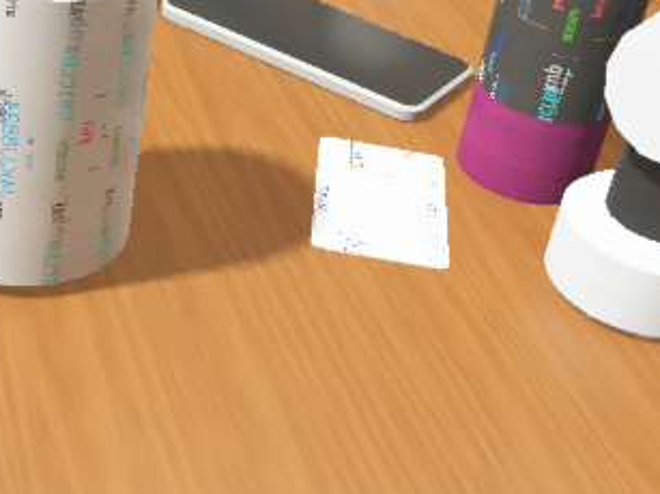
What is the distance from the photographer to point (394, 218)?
568 mm

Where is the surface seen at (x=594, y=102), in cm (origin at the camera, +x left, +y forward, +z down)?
(-10.8, 57.5, -5.9)

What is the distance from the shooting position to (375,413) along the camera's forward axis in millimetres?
467

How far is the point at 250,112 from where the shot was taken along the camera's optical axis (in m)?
0.620

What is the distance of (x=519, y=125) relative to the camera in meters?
0.581

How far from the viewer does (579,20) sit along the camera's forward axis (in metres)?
0.551

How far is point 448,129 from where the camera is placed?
64.0 cm

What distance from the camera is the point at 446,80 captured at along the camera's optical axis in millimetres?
663

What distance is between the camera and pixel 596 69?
56.5cm

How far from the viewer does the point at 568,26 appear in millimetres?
553
